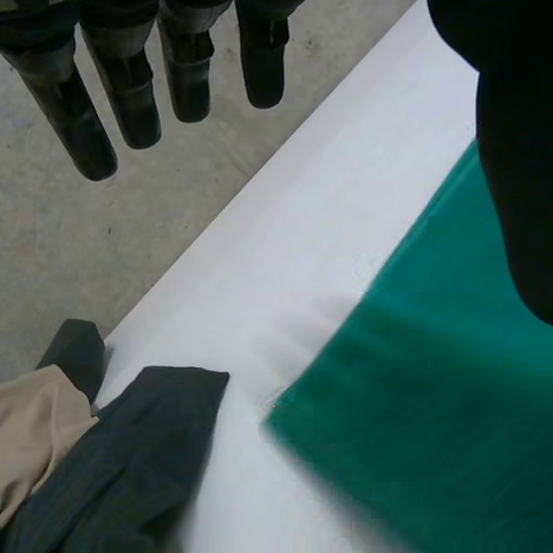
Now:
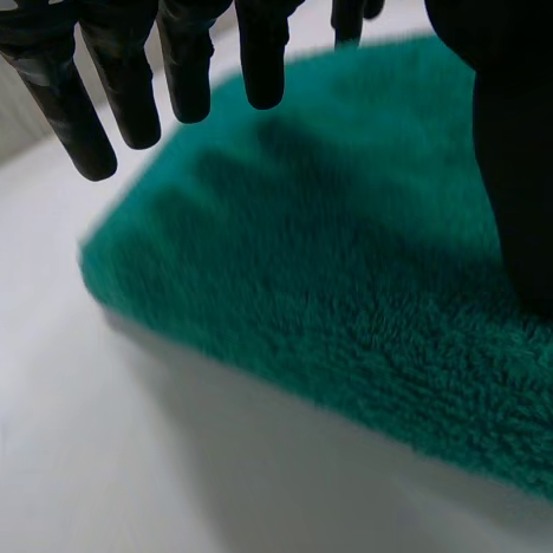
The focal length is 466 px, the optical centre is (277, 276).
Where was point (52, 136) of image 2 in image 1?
[260, 169]
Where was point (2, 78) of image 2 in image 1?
[217, 131]
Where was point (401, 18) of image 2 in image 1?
out of view
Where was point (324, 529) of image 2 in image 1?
out of view
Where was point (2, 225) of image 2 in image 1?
[274, 241]
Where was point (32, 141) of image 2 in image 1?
[245, 178]
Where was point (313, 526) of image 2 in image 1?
out of view
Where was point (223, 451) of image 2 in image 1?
out of view
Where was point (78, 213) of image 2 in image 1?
[351, 210]
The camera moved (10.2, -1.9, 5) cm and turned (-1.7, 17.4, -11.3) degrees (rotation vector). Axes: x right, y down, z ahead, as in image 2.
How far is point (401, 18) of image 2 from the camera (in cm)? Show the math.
Match in image 1: out of view, so can't triangulate
Depth by eye ≈ 42.2 cm
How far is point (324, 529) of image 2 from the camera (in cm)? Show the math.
Match in image 1: out of view, so can't triangulate
Depth by eye ≈ 12.0 cm
